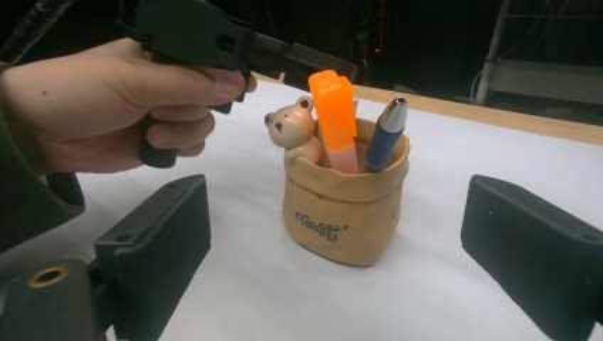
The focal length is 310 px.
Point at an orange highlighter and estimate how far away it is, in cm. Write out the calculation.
Location: (332, 91)
Edges: (318, 126), (354, 118)
Size in the image = sqrt((354 - 318)^2 + (126 - 118)^2) = 37 px
Actual size ≈ 1.9 cm
Depth = focal length * actual size / size in the image = 310 * 1.9 / 37 = 15.9 cm
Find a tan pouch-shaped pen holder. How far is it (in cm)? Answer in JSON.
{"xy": [342, 208], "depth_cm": 18.0}
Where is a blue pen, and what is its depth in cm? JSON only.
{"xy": [390, 124], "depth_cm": 11.9}
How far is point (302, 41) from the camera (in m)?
1.492
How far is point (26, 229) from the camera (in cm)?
18.0
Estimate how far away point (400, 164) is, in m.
0.171
